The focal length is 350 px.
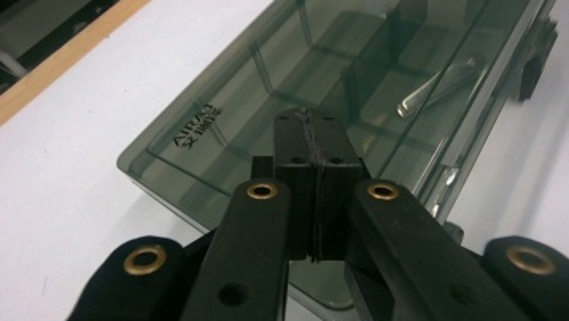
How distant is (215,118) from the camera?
0.198m

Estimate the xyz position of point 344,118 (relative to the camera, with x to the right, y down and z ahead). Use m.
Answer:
(0.032, -0.023, 0.187)

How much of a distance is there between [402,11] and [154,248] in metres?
0.186

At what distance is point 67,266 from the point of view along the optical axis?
193 millimetres

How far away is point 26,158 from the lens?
0.258 m

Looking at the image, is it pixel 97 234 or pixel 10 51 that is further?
pixel 10 51

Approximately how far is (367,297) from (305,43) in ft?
0.645

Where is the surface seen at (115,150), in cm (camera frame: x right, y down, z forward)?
(-11.8, -0.7, 23.9)

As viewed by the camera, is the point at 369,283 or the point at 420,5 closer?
the point at 369,283

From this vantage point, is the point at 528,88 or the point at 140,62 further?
the point at 140,62

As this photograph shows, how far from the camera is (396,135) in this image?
0.612ft

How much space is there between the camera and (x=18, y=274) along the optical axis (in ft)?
0.650

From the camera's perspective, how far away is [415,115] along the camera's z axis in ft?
0.626

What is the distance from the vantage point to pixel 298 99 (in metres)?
0.220

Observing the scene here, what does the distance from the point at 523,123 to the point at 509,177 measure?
3.4cm

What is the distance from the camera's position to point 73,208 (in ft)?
0.712

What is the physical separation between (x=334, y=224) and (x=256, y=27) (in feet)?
0.494

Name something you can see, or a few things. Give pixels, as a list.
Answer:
- lid (356,58)
